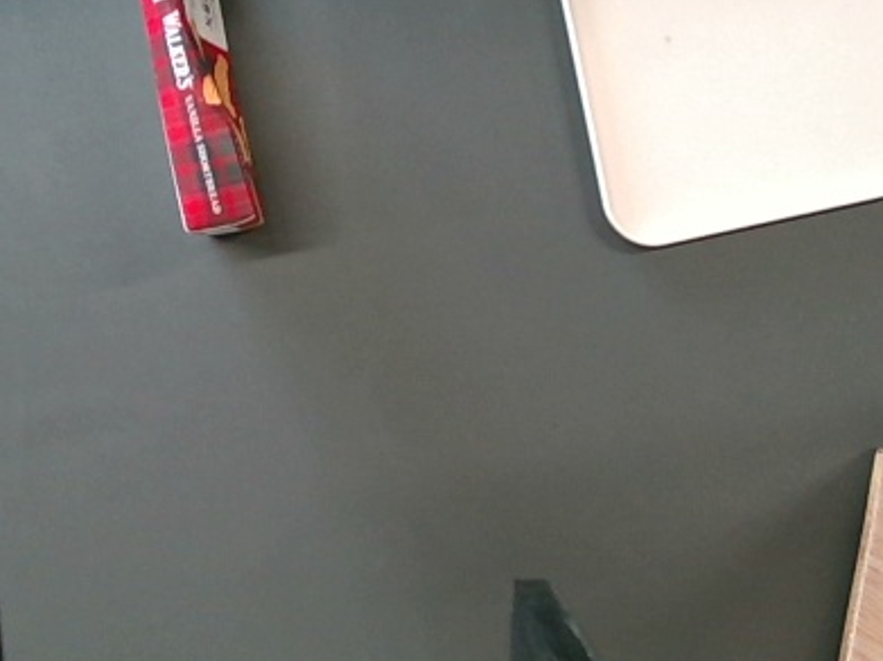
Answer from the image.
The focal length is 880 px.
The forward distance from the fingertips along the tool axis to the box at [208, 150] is 364 millimetres.
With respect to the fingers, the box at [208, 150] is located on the left.
